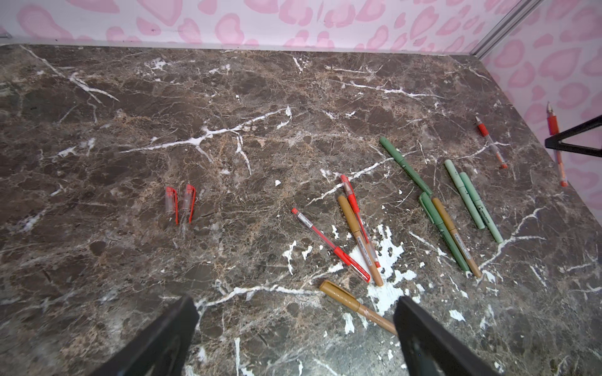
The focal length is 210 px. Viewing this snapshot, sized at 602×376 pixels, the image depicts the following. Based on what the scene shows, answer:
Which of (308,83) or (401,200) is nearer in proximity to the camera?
(401,200)

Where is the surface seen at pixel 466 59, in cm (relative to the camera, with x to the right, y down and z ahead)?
(53.0, -36.5, 64.3)

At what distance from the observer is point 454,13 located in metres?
0.55

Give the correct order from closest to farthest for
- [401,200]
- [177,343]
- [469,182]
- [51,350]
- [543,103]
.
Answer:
[177,343]
[51,350]
[401,200]
[469,182]
[543,103]

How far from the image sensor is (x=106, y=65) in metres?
0.35

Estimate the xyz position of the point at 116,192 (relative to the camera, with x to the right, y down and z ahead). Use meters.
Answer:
(-0.236, 0.006, 0.281)

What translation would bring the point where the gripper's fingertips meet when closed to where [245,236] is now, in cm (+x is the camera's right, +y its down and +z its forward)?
(-6.6, 1.4, 20.5)

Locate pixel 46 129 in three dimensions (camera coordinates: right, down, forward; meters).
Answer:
(-0.340, -0.075, 0.290)

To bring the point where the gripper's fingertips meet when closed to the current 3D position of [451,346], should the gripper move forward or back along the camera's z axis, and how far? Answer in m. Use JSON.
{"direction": "back", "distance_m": 0.030}

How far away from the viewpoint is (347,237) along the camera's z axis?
13.16 inches

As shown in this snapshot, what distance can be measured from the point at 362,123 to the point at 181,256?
0.39m

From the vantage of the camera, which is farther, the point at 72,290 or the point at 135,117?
the point at 135,117

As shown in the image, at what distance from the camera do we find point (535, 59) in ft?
1.93

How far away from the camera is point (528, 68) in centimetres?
60.4

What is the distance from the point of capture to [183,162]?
1.041ft

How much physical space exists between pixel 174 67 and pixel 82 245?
29.9cm

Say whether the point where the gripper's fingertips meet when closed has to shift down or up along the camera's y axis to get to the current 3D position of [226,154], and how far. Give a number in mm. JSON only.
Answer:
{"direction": "up", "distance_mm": 100}

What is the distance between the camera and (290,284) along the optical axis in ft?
0.95

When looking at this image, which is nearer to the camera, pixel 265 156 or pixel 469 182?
pixel 265 156

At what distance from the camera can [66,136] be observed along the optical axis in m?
0.29

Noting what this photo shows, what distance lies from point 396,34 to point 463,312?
23.94 inches

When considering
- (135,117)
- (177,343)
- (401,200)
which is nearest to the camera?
(177,343)

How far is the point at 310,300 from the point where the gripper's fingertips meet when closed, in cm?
21.6

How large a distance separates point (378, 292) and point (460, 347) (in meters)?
0.28

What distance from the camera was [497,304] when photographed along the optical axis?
0.35 m

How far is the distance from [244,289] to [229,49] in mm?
421

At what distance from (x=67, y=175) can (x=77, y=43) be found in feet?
0.78
